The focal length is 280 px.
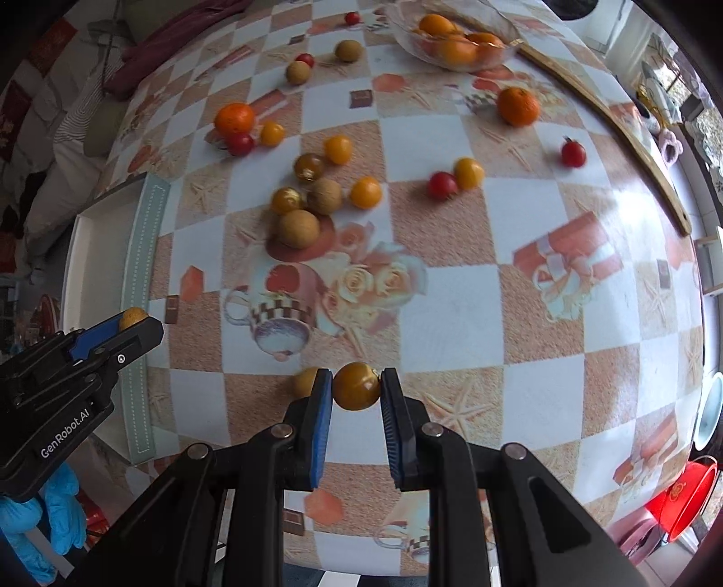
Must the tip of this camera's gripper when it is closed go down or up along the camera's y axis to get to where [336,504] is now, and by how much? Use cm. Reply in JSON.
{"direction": "down", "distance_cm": 10.3}

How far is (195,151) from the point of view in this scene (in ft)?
0.73

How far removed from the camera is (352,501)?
6.33 inches

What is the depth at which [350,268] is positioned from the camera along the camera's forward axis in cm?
17.8

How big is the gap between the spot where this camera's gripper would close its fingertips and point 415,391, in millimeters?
52

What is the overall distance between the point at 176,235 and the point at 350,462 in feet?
0.79

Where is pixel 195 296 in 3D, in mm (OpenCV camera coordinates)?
(-131, -9, 203)

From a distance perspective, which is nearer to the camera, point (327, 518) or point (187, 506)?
point (187, 506)

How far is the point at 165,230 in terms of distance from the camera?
219 mm

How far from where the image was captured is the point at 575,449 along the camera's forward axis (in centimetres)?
13.2

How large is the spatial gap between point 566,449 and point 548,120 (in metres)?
0.26

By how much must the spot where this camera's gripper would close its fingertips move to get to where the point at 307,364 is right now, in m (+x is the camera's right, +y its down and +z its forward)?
(-0.032, 0.000, 0.050)

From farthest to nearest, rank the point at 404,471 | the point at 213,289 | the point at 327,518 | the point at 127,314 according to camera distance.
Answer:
the point at 213,289
the point at 327,518
the point at 127,314
the point at 404,471

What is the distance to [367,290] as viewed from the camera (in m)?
0.17

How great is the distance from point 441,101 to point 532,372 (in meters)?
0.22

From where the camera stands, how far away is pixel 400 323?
169 millimetres

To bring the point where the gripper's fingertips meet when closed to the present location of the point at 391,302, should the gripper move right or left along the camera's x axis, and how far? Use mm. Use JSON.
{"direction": "right", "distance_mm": 21}

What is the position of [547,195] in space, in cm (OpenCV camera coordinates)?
(13.9, -8.1, 15.4)

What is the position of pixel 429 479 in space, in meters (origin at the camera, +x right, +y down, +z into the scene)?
(0.019, 0.045, 0.061)

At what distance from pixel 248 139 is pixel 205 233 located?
0.291 ft

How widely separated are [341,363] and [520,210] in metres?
0.16

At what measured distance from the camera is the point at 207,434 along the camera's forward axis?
191mm

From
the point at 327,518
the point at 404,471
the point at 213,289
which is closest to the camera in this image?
the point at 404,471

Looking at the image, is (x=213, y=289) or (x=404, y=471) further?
(x=213, y=289)

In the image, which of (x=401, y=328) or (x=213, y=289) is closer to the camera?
(x=401, y=328)

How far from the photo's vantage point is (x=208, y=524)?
0.04m

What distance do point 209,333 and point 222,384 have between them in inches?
1.62
